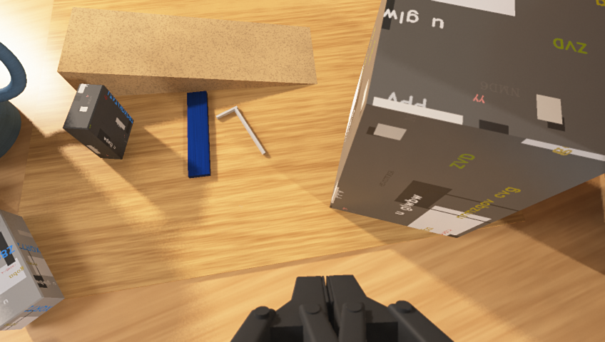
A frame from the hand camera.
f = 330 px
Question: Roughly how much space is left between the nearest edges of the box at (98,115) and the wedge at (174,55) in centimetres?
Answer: 2.5

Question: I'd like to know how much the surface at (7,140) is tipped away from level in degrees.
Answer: 90

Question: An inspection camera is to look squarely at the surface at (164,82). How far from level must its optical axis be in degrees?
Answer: 0

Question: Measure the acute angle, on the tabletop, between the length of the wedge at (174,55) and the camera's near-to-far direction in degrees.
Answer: 81

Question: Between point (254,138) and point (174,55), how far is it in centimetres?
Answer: 10.4

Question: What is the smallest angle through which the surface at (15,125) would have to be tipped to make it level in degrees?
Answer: 90

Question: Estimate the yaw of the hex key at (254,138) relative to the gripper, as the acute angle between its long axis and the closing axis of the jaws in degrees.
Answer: 60

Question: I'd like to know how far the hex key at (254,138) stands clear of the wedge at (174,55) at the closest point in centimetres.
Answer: 2.0

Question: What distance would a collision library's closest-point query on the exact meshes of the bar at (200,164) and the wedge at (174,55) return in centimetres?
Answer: 0.4

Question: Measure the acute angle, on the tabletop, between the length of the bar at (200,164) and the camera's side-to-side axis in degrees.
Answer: 82

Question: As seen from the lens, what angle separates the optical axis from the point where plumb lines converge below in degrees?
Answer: 23

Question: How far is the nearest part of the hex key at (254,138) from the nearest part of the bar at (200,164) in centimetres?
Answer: 0.7

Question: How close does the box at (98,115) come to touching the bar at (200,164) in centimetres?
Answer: 4.6

